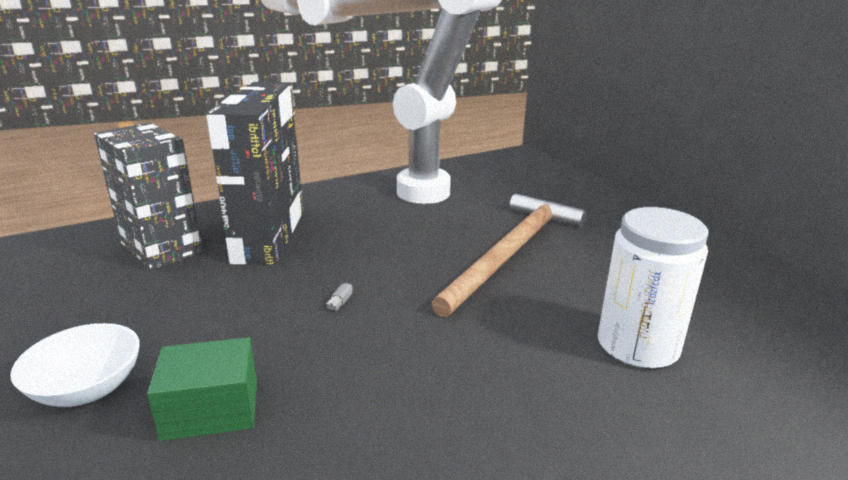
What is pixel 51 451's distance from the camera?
1.582 ft

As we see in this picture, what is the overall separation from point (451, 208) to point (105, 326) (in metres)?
0.511

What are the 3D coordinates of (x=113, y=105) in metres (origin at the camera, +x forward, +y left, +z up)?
(3.444, 1.801, 0.780)

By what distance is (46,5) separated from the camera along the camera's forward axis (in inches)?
123.34

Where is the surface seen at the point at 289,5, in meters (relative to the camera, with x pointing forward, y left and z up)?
(0.999, 0.226, 0.395)

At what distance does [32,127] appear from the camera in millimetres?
3357

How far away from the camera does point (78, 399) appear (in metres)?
0.504

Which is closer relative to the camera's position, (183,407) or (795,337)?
(183,407)

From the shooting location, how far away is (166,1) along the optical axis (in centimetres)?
330.4

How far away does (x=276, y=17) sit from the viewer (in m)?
3.524

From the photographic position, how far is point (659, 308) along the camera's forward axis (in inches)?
21.53

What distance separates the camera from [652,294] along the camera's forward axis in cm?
54.3

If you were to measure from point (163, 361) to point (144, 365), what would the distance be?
9.3 cm

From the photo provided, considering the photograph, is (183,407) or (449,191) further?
(449,191)

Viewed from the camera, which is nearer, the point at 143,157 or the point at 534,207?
the point at 143,157

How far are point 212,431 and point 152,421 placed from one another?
0.193 feet

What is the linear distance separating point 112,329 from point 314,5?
60.4 centimetres
